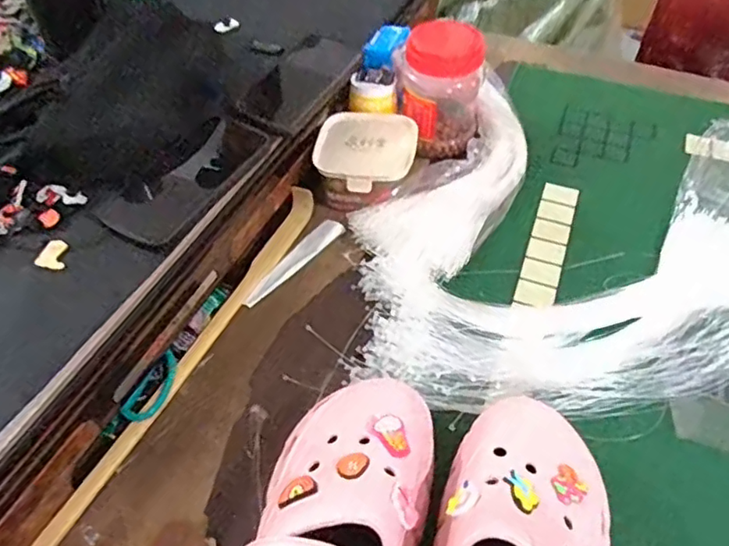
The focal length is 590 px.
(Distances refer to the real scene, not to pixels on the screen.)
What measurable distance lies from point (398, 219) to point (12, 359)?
37.4 cm

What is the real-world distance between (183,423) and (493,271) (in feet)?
1.095

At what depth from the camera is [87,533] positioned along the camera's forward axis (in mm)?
453

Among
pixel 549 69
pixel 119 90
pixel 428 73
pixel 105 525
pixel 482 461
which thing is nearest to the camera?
pixel 482 461

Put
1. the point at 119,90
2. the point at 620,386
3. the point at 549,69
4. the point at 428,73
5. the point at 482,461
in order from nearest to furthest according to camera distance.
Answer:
the point at 482,461
the point at 620,386
the point at 119,90
the point at 428,73
the point at 549,69

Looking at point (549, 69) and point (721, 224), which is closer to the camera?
point (721, 224)

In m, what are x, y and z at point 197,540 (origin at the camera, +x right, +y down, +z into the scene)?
(-0.127, 0.204, 0.448)

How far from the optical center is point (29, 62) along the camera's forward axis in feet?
2.195

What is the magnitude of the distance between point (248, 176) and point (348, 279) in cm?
14.3

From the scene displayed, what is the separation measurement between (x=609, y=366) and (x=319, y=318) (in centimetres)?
27.1

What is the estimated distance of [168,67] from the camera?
0.607 metres

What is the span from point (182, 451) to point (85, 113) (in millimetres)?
326

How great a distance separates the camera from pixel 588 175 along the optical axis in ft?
2.288

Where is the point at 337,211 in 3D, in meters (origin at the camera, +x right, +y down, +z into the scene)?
(-0.030, -0.068, 0.655)

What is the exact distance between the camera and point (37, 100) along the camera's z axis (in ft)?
1.748

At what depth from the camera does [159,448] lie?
0.498 m

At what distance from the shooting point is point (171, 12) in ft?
2.033

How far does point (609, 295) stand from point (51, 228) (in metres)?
0.525

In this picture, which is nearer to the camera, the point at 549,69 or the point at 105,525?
the point at 105,525

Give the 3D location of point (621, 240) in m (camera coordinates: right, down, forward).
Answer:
(0.275, -0.035, 0.628)

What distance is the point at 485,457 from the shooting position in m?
0.401

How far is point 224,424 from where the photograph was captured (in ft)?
1.675

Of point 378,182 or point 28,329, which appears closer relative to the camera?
point 28,329
